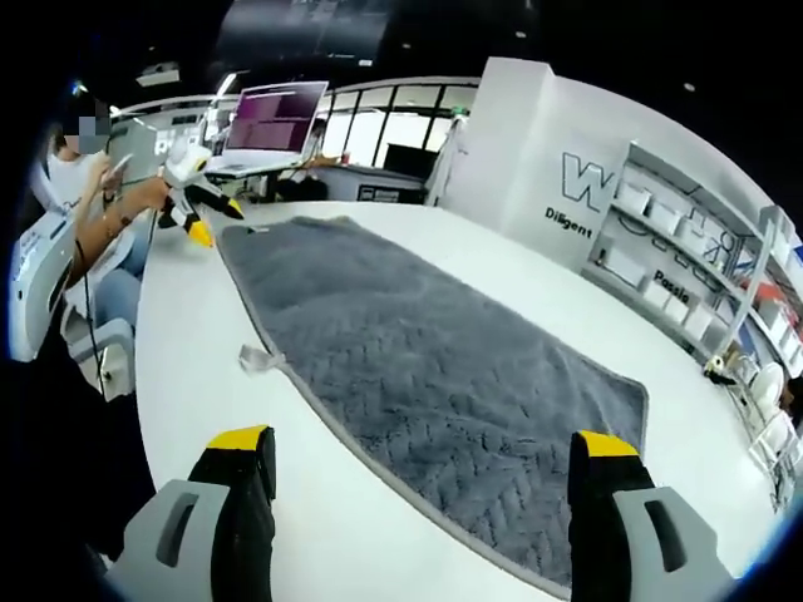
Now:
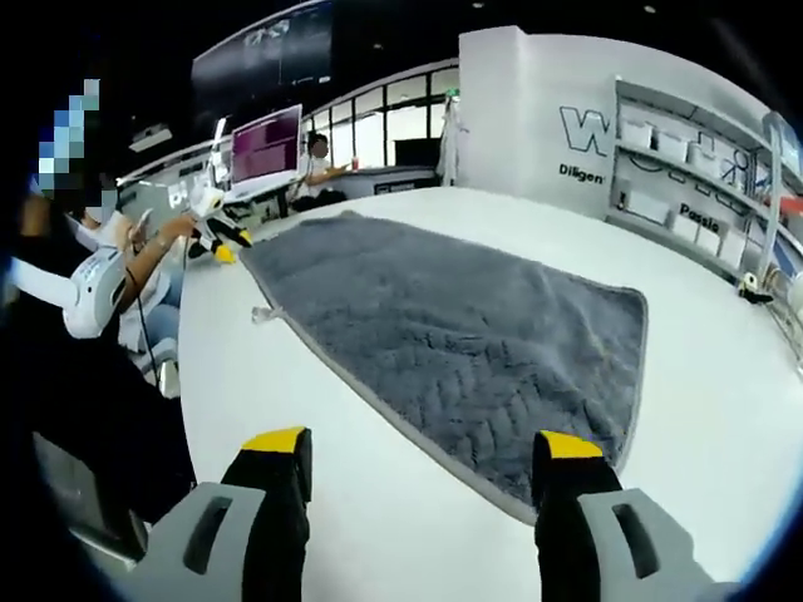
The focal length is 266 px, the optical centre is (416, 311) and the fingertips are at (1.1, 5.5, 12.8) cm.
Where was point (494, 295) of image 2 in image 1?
[527, 378]
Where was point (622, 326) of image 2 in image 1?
[627, 420]
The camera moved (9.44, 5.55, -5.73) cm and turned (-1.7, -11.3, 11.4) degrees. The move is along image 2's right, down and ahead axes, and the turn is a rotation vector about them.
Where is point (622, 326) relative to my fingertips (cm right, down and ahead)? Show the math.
Match in image 1: (627, 420)
Lens distortion: too large to triangulate
Depth ≈ 23.7 cm
Right of the camera ≈ 23.8 cm
Down from the camera ≈ 1.7 cm
From the fingertips = (right, down, depth) - fingertips = (23.8, 1.7, 23.7) - (1.1, 5.5, 12.8) = (22.7, -3.8, 10.9) cm
Is that point where the fingertips would close? no
